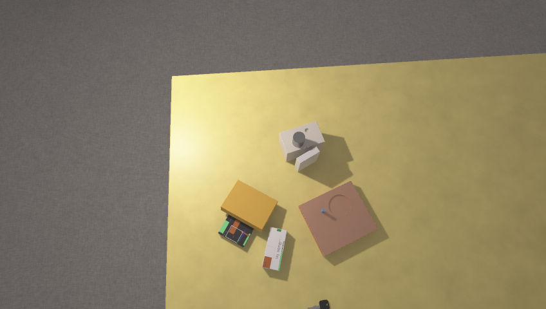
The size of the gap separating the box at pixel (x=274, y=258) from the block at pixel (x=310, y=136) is 162 millimetres.
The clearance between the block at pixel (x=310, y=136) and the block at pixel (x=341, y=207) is 100 millimetres.
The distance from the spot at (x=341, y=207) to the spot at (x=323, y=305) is 211 millimetres.
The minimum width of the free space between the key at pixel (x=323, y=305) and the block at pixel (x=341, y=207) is 88 millimetres.
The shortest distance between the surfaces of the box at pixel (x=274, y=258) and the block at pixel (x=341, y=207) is 49 millimetres.
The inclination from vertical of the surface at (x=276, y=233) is 90°.
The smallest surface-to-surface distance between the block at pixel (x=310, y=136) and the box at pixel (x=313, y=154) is 7 millimetres.
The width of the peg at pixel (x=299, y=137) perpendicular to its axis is 27 millimetres.
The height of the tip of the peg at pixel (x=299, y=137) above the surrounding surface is 29 millimetres.
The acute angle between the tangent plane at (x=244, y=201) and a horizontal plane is 11°.
